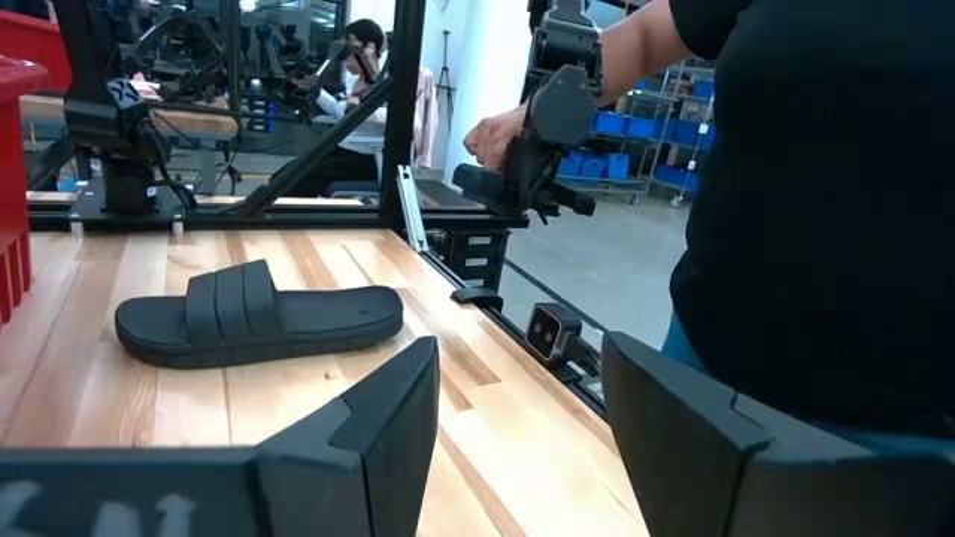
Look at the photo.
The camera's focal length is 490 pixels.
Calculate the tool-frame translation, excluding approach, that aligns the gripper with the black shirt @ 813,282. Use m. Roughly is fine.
0.27 m right, 0.09 m down

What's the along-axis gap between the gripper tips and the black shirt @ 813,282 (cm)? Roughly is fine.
approximately 28 cm

